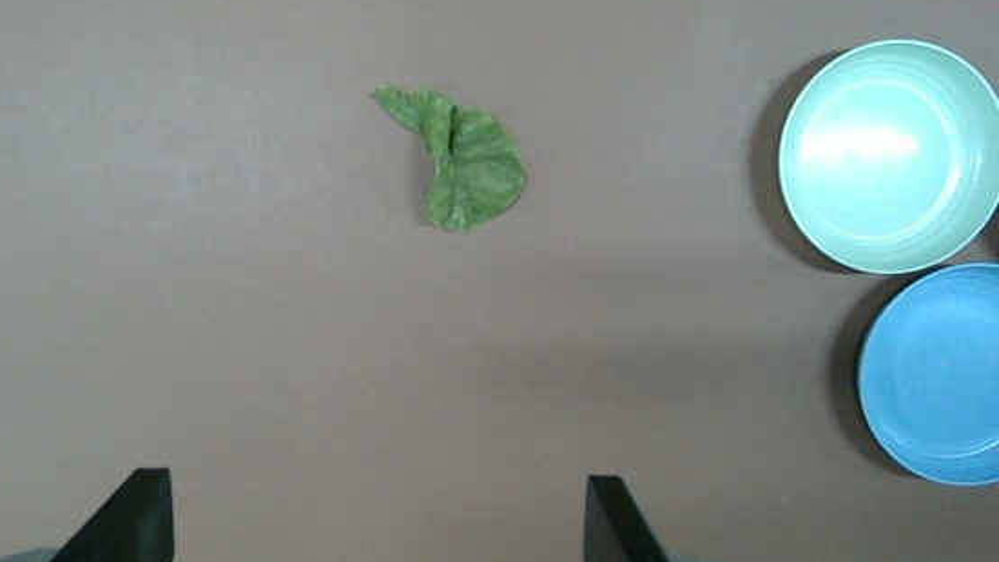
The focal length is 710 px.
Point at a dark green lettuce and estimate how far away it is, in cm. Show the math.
Position in the image: (465, 160)
Edges: (431, 91), (488, 220)
Apparent span = √((488 − 431)² + (220 − 91)²) = 141 px
Actual span ≈ 12.2 cm
Distance from the camera = focal length × actual span ÷ apparent span = 710 × 12.2 ÷ 141 = 61.4 cm
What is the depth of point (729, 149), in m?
0.618
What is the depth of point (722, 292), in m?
0.626
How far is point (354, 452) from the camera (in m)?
0.628
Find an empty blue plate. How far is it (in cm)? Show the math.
Position in the image: (936, 372)
Edges: (927, 274), (927, 479)
Apparent span = 479 − 274 = 205 px
Actual span ≈ 18.5 cm
Distance from the camera = focal length × actual span ÷ apparent span = 710 × 18.5 ÷ 205 = 64.1 cm
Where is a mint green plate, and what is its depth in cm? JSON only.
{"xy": [891, 155], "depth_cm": 61.5}
